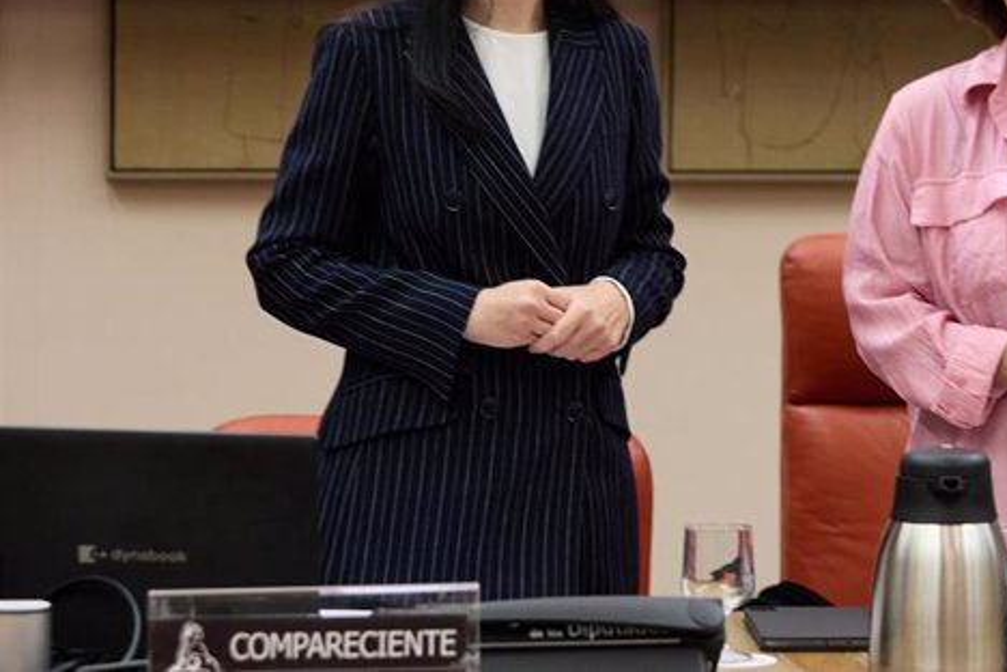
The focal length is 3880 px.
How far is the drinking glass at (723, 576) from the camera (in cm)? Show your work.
Edge pixels: (727, 523), (727, 618)
Actual span ≈ 9.0 cm
Span in pixels = 618 − 523 = 95 px
Distance = focal length × actual span / span in pixels = 3880 × 9.0 / 95 = 367.6 cm
